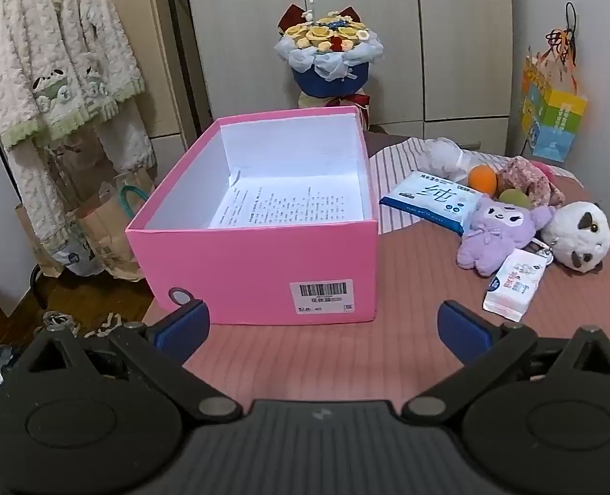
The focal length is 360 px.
Prompt: is the bouquet located at (330,54) nearer to camera compared to the white panda plush located at (579,233)
Yes or no?
Response: No

Prompt: How far off is the pink-covered table located at (364,355) from whoever took this picture? (Unit: centimeters) Roughly is fine. Answer in a sentence.
Response: In this image, the depth of the pink-covered table located at (364,355) is roughly 28 centimeters.

Prompt: How far is the striped cloth located at (393,164) from me, looking through this camera? (Unit: centimeters) Roughly is fine. Answer in a sentence.
Response: The striped cloth located at (393,164) lies at roughly 52 centimeters from the camera.

